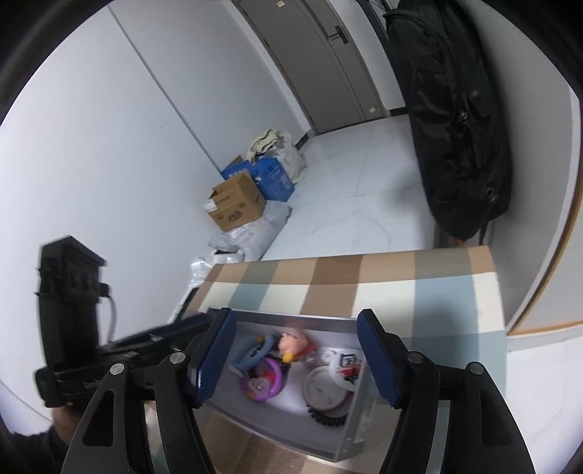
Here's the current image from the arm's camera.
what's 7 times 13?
91
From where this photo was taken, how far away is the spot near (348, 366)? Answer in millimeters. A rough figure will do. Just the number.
164
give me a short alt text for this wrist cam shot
A gripper hovers over an open bin of small colourful items on a table, with a hallway and door behind.
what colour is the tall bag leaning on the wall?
black
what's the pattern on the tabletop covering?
wide stripes/checks
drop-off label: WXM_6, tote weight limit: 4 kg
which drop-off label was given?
The drop-off label is WXM_6.
